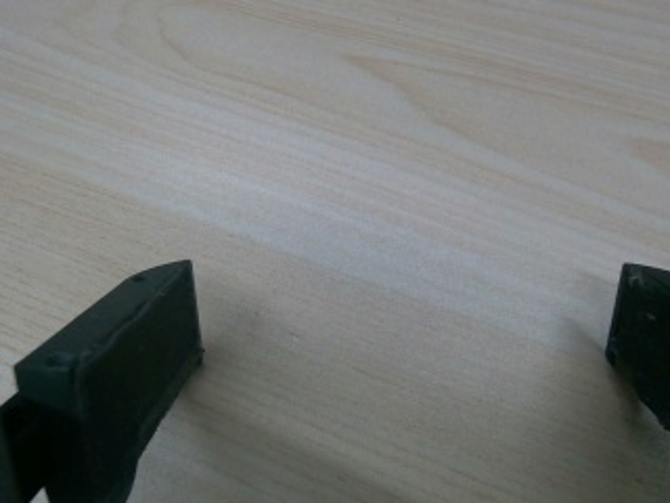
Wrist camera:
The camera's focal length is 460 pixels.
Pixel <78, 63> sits 14.8 cm from the camera.
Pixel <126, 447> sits 6.5 cm from the camera.
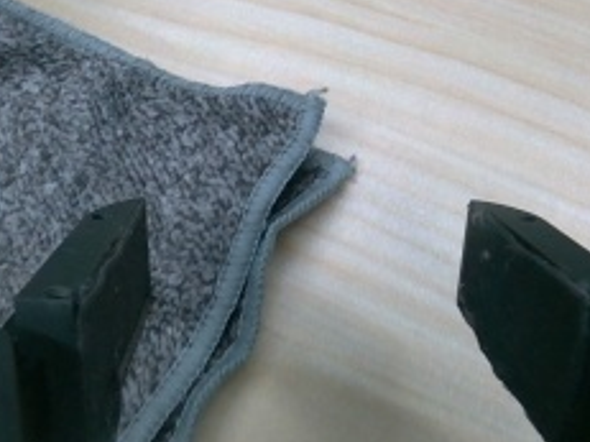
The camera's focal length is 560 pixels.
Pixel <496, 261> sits 9.0 cm from the camera.
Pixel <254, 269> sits 13.7 cm from the camera.
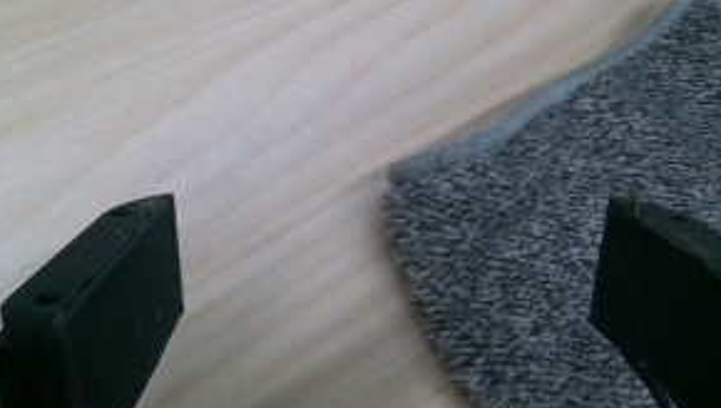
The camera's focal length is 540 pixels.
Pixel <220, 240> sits 12.6 cm from the camera.
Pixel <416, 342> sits 12.8 cm from the camera.
